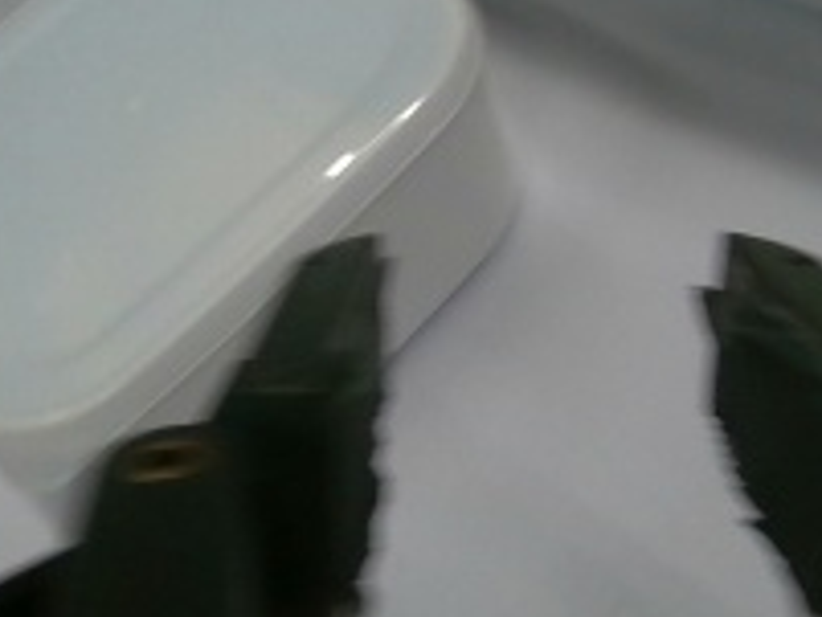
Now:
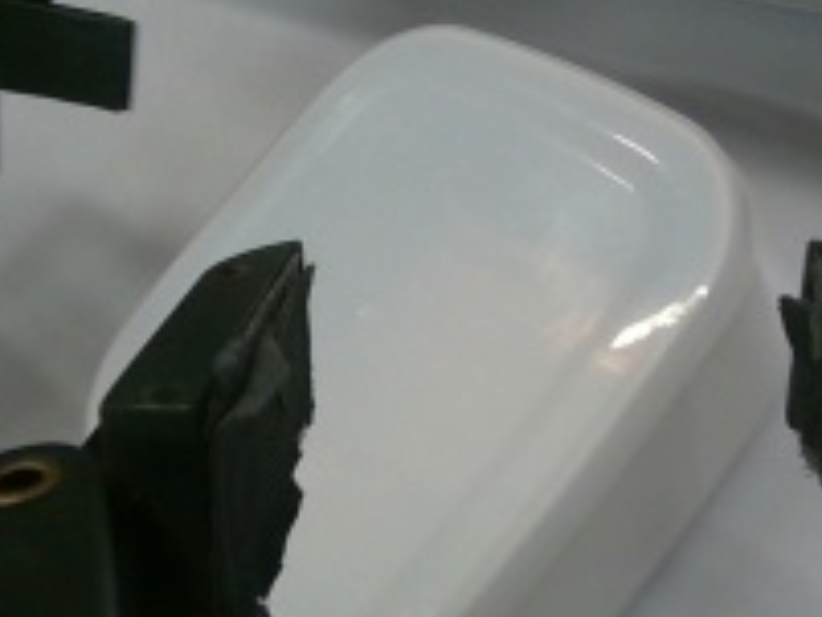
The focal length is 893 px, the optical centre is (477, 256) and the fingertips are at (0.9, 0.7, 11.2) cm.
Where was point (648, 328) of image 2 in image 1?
[367, 132]
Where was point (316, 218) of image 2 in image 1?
[107, 22]
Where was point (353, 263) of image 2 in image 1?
[134, 62]
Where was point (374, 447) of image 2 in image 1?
[118, 212]
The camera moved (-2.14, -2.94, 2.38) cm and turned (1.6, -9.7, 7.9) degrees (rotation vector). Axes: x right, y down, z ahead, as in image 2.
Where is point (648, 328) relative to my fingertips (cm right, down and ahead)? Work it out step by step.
Same point in image 1: (367, 132)
Lens distortion: small
Corrected for the turn = (367, 132) rotated by (-1.6, 9.7, -7.9) degrees = (504, 164)
Disparity in y = 164 - 328 = -164 px
Pixels from centre = 164 - 256 = -92 px
Depth = (focal length * move down - pixels from centre * move ahead) / disparity = (893 * (-2.94) - (-92) * 2.38) / (-164) = (-2625.42 - (-218.96)) / (-164) = -2406.46 / (-164) = 14.7 cm
Right of the camera = (x - centre x) * depth / focal length = (648 - 477) * 14.7 / 893 = 2.8 cm
Down from the camera = (y - centre y) * depth / focal length = (328 - 256) * 14.7 / 893 = 1.2 cm
Offset = (right, down, depth) - fingertips = (2.8, 1.2, 14.7) - (0.9, 0.7, 11.2) = (1.9, 0.5, 3.5) cm
Would the fingertips close on that exact spot? no
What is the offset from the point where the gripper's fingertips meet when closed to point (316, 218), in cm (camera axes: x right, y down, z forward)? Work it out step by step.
Same point in image 1: (107, 22)
Lens distortion: small
Corrected for the turn = (107, 22) rotated by (-1.6, 9.7, -7.9) degrees = (251, 100)
Disparity in y = 100 - 218 = -118 px
Pixels from centre = 100 - 256 = -156 px
Depth = (focal length * move down - pixels from centre * move ahead) / disparity = (893 * (-2.94) - (-156) * 2.38) / (-118) = (-2625.42 - (-371.28)) / (-118) = -2254.14 / (-118) = 19.1 cm
Right of the camera = (x - centre x) * depth / focal length = (316 - 477) * 19.1 / 893 = -3.4 cm
Down from the camera = (y - centre y) * depth / focal length = (218 - 256) * 19.1 / 893 = -0.8 cm
Offset = (right, down, depth) - fingertips = (-3.4, -0.8, 19.1) - (0.9, 0.7, 11.2) = (-4.3, -1.5, 7.9) cm
Would the fingertips close on that exact spot? no
